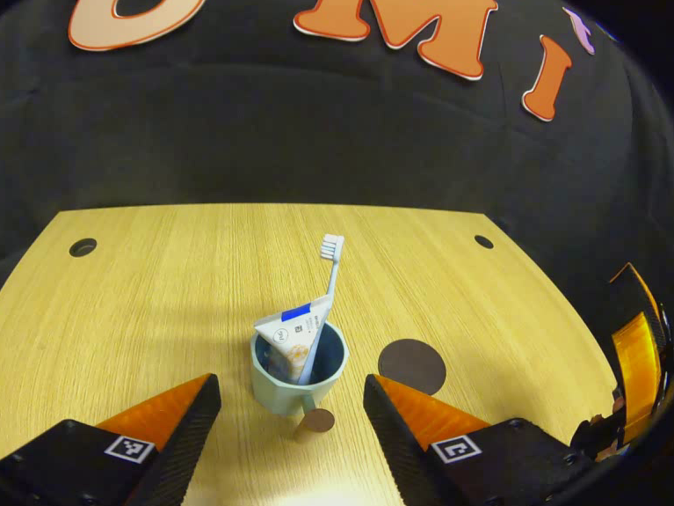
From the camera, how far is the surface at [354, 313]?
34.8 cm
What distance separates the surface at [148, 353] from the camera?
23.1 cm
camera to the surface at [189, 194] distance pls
48.5 cm
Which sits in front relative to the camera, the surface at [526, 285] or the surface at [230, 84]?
the surface at [230, 84]
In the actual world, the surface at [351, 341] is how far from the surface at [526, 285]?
42.6 cm
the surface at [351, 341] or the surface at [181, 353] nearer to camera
the surface at [181, 353]
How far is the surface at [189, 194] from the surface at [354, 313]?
40.2 cm
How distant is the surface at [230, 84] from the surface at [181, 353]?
44.2 cm
